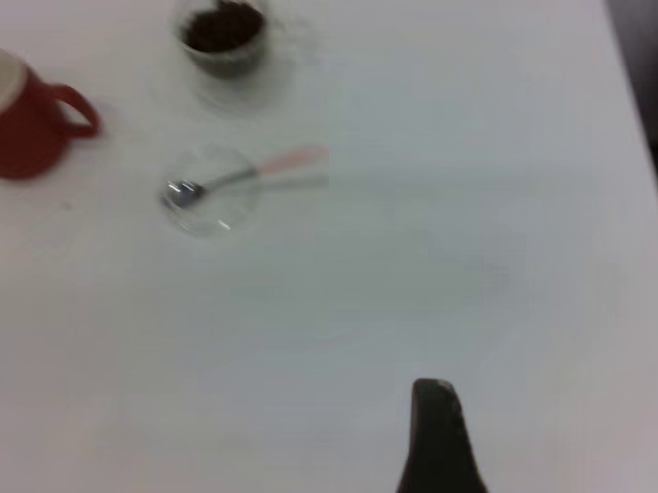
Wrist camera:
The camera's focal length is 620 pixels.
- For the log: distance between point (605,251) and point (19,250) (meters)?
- Close to 0.490m.
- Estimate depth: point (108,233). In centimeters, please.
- About 54.6cm from the camera.
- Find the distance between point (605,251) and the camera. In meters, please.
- Depth: 0.505m.
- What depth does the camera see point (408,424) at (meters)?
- I'd estimate 0.458m.
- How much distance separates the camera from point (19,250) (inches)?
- It's 21.5in away.
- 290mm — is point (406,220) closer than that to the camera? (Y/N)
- N.
